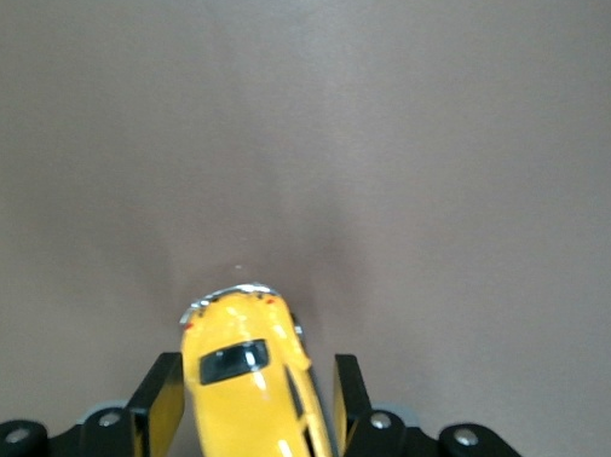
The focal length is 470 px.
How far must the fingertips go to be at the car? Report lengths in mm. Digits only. 16
